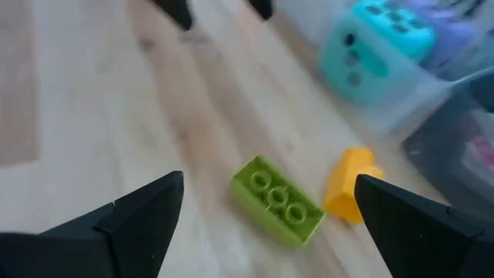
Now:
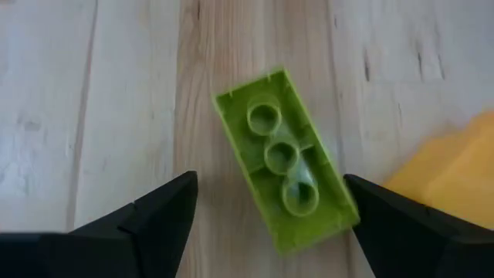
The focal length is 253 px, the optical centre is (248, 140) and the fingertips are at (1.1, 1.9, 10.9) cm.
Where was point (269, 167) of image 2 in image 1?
[272, 205]
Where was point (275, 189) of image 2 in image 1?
[279, 215]
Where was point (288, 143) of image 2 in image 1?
[276, 190]
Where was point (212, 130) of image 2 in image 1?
[223, 204]
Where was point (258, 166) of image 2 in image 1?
[268, 206]
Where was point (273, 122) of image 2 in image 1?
[264, 182]
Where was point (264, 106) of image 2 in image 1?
[256, 175]
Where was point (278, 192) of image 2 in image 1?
[281, 216]
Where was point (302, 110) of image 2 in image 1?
[275, 172]
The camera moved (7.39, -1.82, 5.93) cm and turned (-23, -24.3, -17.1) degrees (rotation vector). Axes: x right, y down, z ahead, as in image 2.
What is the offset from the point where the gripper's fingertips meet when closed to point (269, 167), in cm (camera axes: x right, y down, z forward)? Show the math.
Same point in image 1: (272, 205)
Lens distortion: small
Corrected for the turn = (272, 205) rotated by (23, 24.3, 17.1) degrees = (382, 126)
Disparity in x = 382 - 269 = 113 px
Pixels from centre = 382 - 248 = 134 px
Depth = (focal length × move right - pixels from centre × move ahead) / disparity = (253 × 7.39 - 134 × 5.93) / 113 = (1869.67 - 794.62) / 113 = 1075.05 / 113 = 9.5 cm
Right of the camera = (x - centre x) × depth / focal length = (269 - 248) × 9.5 / 253 = 0.8 cm
Down from the camera = (y - centre y) × depth / focal length = (167 - 140) × 9.5 / 253 = 1.0 cm
Offset = (right, down, depth) - fingertips = (0.8, 1.0, 9.5) - (1.1, 1.9, 10.9) = (-0.3, -0.9, -1.4) cm
Between the fingers? maybe
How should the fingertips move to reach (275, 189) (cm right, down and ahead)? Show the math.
Same point in image 1: (279, 215)
Lens distortion: small
Corrected for the turn = (279, 215) rotated by (23, 24.3, 17.1) degrees = (385, 138)
Disparity in x = 385 - 275 = 110 px
Pixels from centre = 385 - 248 = 137 px
Depth = (focal length × move right - pixels from centre × move ahead) / disparity = (253 × 7.39 - 137 × 5.93) / 110 = (1869.67 - 812.41) / 110 = 1057.26 / 110 = 9.6 cm
Right of the camera = (x - centre x) × depth / focal length = (275 - 248) × 9.6 / 253 = 1.0 cm
Down from the camera = (y - centre y) × depth / focal length = (189 - 140) × 9.6 / 253 = 1.9 cm
Offset = (right, down, depth) - fingertips = (1.0, 1.9, 9.6) - (1.1, 1.9, 10.9) = (-0.1, 0.0, -1.3) cm
Between the fingers? yes
